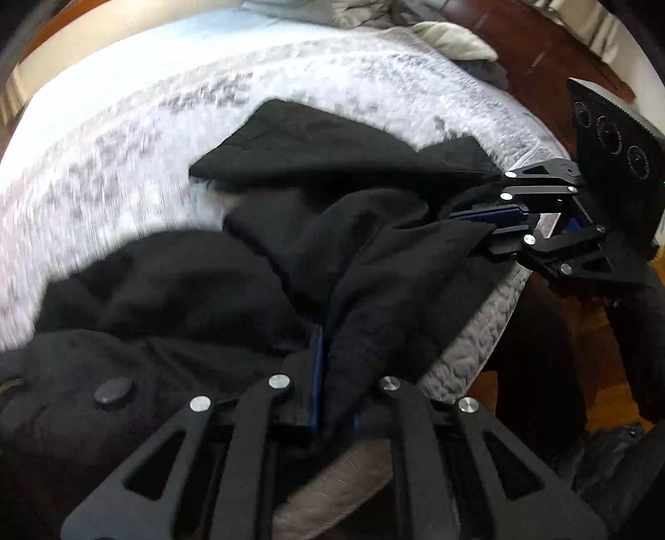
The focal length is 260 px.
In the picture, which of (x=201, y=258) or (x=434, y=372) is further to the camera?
(x=434, y=372)

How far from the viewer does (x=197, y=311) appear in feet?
0.532

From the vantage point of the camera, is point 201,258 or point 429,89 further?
point 429,89

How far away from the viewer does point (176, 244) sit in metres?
0.178

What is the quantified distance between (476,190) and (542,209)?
0.052m

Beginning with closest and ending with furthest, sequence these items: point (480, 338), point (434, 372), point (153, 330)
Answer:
point (153, 330), point (434, 372), point (480, 338)

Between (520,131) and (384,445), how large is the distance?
2.705ft

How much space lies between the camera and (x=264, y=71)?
14.95 inches

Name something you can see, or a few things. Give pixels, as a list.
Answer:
- quilt (125,137)
- black pants (299,266)

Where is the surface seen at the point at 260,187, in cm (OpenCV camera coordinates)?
(-6.9, -8.1, 22.5)

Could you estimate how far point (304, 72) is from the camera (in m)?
0.393

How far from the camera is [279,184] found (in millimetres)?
221

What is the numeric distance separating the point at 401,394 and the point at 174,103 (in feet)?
1.636

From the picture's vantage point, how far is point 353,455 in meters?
0.164

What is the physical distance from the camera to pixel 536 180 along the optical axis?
0.438 ft

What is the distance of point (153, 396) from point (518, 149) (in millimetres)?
770

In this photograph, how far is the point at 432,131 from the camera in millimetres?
360

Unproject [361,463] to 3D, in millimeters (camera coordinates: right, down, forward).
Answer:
(22, 152, 163)
